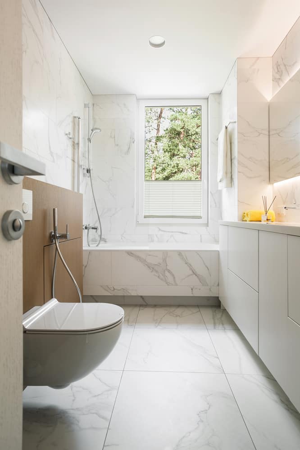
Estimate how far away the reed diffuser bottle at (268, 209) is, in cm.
234.6
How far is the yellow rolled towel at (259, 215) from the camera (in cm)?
239.3
